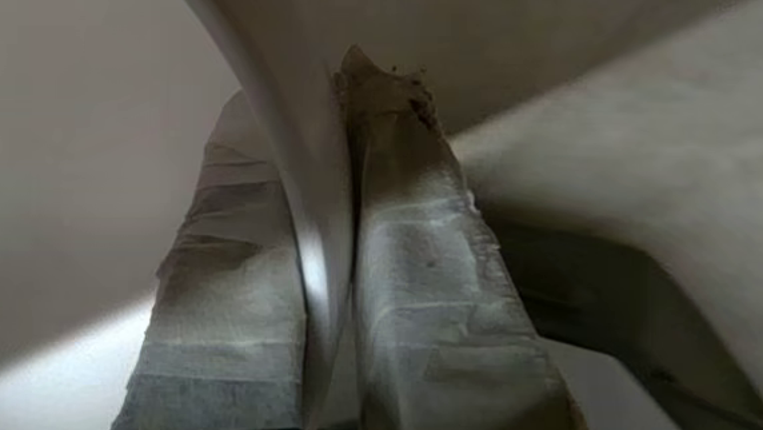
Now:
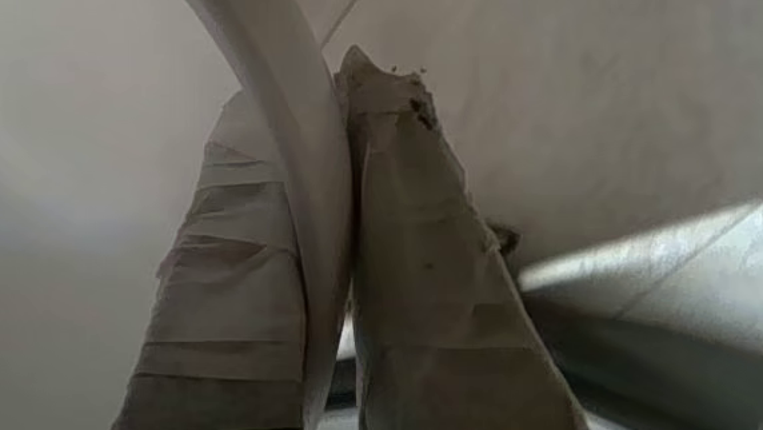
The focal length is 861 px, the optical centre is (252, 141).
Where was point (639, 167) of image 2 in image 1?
[461, 59]
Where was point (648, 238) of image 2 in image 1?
[480, 131]
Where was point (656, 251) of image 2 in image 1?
[489, 143]
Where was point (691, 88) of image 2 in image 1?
out of view
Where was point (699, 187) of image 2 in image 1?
[519, 72]
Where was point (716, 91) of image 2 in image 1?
out of view
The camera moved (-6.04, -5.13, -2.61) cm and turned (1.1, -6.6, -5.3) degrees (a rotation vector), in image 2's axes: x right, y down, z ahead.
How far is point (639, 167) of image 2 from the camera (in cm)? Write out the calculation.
Same point in image 1: (461, 59)
Lens distortion: small
With the camera's turn undone = (461, 59) rotated by (-1.1, 6.6, 5.3) degrees = (575, 98)
Parallax in y = 98 - 167 = -69 px
Pixels from centre = 98 - 141 = -43 px
Depth = (focal length × move down - pixels from centre × move ahead) / parallax = (861 × (-5.13) - (-43) × (-2.61)) / (-69) = (-4416.93 - 112.23) / (-69) = -4529.16 / (-69) = 65.6 cm
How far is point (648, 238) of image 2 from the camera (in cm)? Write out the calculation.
Same point in image 1: (480, 131)
Lens distortion: small
With the camera's turn undone = (480, 131) rotated by (-1.1, 6.6, 5.3) degrees = (589, 174)
Parallax in y = 174 - 238 = -64 px
Pixels from centre = 174 - 141 = 33 px
Depth = (focal length × move down - pixels from centre × move ahead) / parallax = (861 × (-5.13) - 33 × (-2.61)) / (-64) = (-4416.93 - (-86.13)) / (-64) = -4330.8 / (-64) = 67.7 cm
